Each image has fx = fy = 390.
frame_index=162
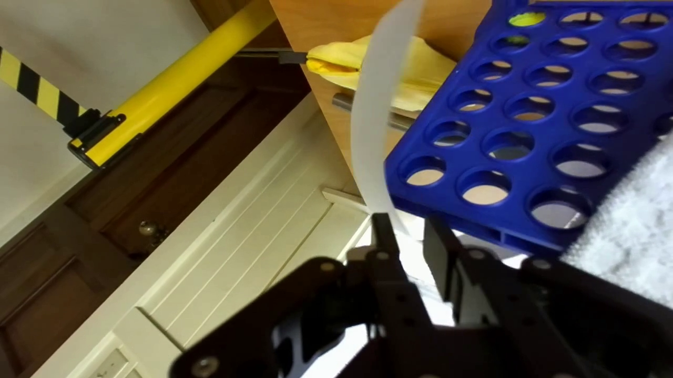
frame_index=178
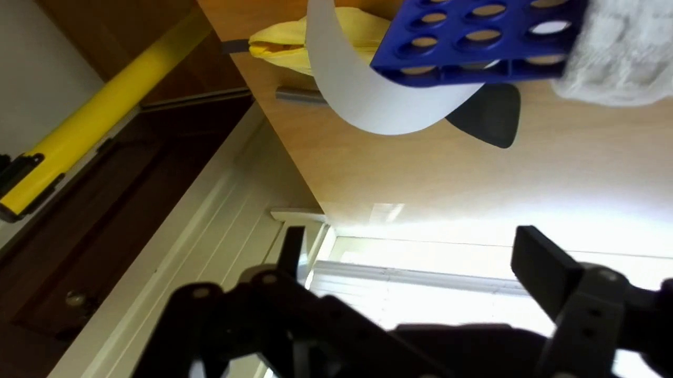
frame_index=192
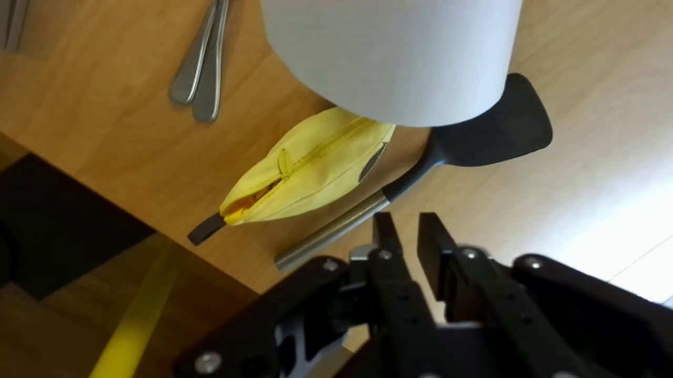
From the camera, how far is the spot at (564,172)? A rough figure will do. Approximately 47 cm.
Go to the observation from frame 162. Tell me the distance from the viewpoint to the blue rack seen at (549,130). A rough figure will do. Approximately 21 cm.
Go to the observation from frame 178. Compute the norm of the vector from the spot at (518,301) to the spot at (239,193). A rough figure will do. Approximately 80 cm.
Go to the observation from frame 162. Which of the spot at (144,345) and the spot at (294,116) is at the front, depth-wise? The spot at (144,345).
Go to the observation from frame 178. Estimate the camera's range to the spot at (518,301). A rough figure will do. Approximately 67 cm.
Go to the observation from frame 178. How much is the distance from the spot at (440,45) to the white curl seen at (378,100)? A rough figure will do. Approximately 5 cm.
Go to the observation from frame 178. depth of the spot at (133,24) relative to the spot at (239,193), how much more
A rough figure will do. Approximately 49 cm.
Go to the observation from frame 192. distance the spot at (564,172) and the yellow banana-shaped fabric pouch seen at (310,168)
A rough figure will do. Approximately 32 cm.
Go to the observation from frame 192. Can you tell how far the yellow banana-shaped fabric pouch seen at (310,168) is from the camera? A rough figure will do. Approximately 38 cm.
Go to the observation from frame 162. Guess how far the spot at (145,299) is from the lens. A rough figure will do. Approximately 101 cm.
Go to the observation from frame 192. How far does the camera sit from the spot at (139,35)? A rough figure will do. Approximately 36 cm.
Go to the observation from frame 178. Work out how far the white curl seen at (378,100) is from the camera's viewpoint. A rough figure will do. Approximately 24 cm.
